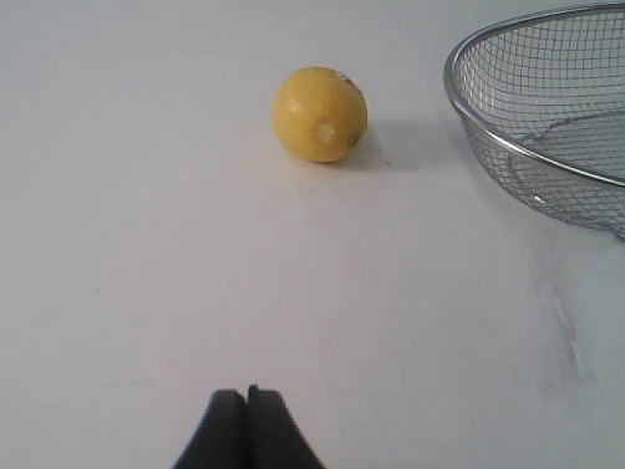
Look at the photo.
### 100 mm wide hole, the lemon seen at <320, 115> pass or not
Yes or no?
Yes

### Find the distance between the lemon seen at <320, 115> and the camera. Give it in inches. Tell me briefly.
The camera sees the lemon seen at <320, 115> at a depth of 14.3 in.

